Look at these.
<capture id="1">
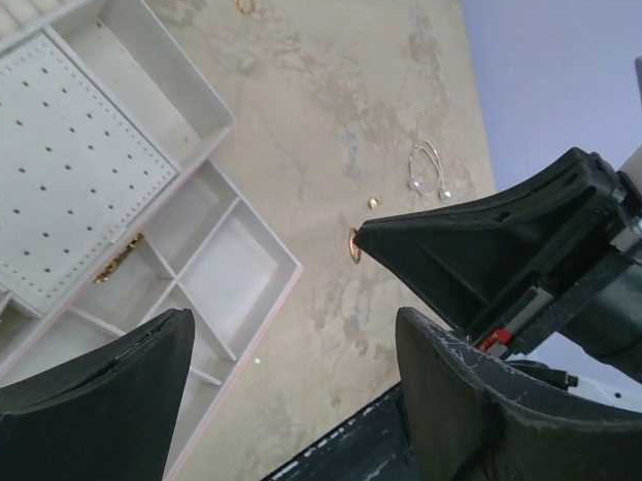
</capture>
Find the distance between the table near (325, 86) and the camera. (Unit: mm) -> 473 millimetres
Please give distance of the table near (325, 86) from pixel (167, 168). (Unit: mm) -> 266 millimetres
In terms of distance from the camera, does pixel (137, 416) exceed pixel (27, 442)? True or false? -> true
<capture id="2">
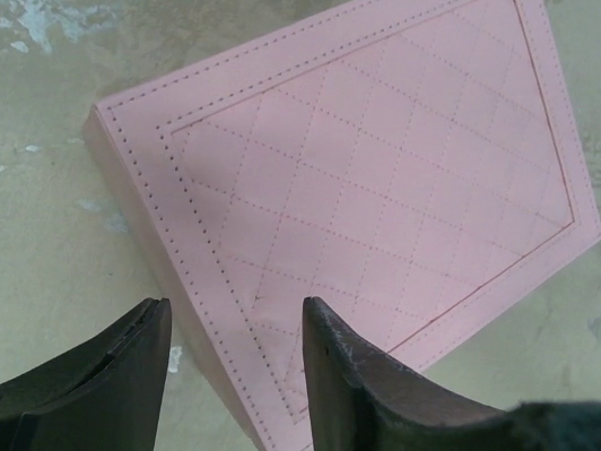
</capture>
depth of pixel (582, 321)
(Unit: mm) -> 479 millimetres
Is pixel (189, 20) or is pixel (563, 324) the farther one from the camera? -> pixel (563, 324)
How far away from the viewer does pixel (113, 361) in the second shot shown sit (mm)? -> 89 millimetres
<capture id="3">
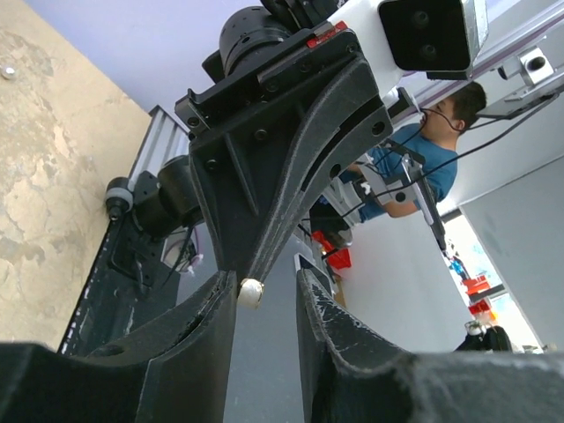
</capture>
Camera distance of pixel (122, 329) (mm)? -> 442 millimetres
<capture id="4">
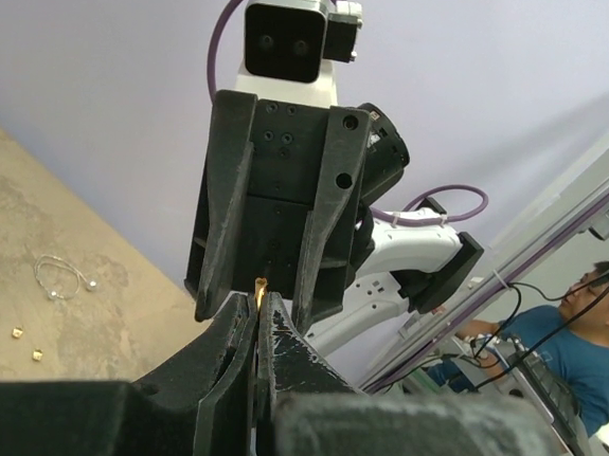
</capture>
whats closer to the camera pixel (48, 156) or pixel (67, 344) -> pixel (67, 344)
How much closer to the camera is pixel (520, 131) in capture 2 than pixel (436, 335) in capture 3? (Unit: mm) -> 2140 millimetres
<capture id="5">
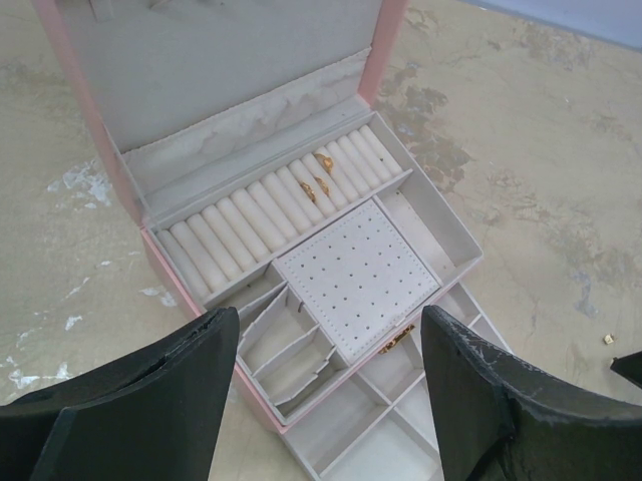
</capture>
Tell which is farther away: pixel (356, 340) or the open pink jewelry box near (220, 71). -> pixel (356, 340)
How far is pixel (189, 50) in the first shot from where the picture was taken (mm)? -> 362 millimetres
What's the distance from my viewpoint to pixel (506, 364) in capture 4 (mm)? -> 677 millimetres
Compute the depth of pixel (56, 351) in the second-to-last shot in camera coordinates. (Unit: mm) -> 529 millimetres
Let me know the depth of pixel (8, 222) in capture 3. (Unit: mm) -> 399 millimetres
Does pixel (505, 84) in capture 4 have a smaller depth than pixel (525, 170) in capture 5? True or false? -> false
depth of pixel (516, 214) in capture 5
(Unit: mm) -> 510 millimetres
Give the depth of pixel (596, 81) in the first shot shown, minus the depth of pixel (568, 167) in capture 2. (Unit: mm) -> 352 millimetres
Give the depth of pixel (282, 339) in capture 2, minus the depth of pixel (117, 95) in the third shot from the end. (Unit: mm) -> -459 millimetres
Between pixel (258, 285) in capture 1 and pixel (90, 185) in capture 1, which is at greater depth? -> pixel (258, 285) in capture 1
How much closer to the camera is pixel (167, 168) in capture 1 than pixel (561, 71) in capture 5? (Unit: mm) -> 376 millimetres
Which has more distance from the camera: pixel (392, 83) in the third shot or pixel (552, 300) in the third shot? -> pixel (552, 300) in the third shot
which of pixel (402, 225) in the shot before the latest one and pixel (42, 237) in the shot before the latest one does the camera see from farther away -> pixel (42, 237) in the shot before the latest one
